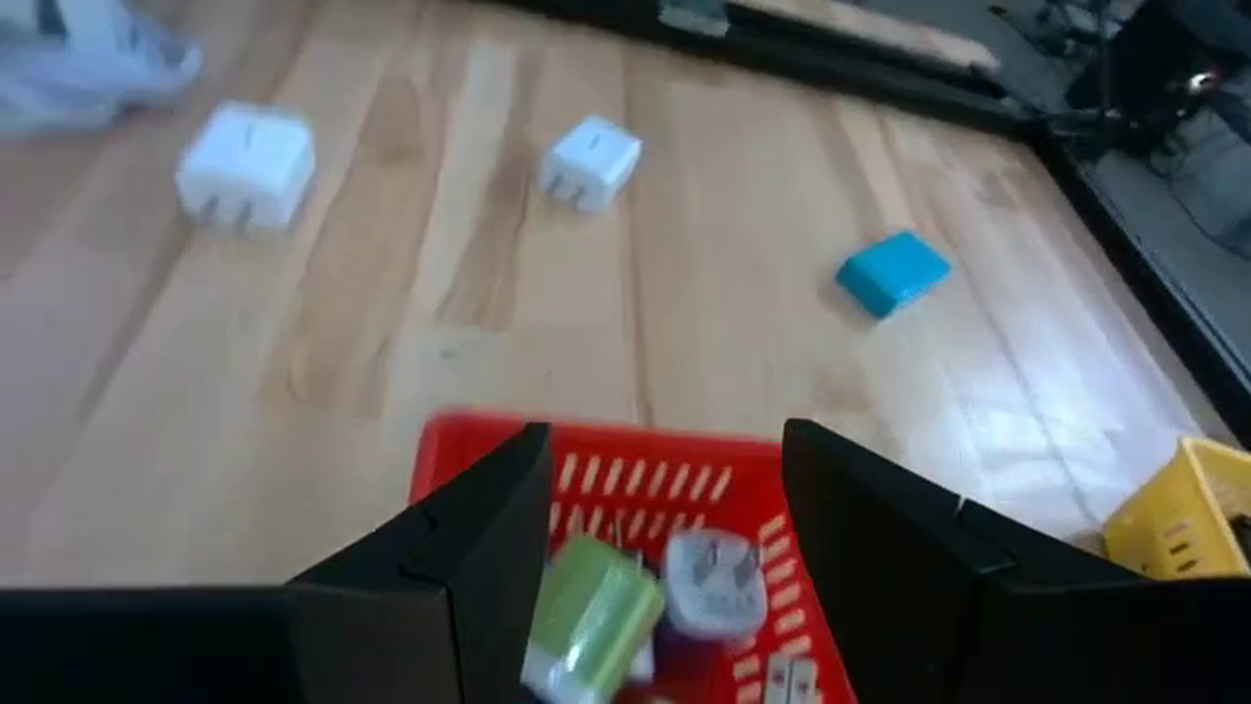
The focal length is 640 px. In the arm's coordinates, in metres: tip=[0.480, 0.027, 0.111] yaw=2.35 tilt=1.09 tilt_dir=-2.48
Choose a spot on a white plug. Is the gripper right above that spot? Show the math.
White plug: at (714, 583)
Where the gripper would land: (616, 582)
Gap right in the picture ≈ 0.032 m
Gap up in the picture ≈ 0.010 m
Picture right, in the arm's axes = (cos(yaw), sin(yaw)) = (cos(2.35), sin(2.35)) = (-0.703, 0.711)
Picture up, in the arm's axes = (-sin(yaw), cos(yaw)) = (-0.711, -0.703)
Move = gap right × picture right + gap up × picture up = 0.032 × (-0.703, 0.711) + 0.010 × (-0.711, -0.703) = (-0.030, 0.016) m
Goal = tip + move = (0.480, 0.027) + (-0.030, 0.016) = (0.450, 0.043) m
Length of the move = √((-0.030)² + 0.016²) = 0.034 m
Lined up (within 0.02 m)? 0.034 ≥ 0.02, so no
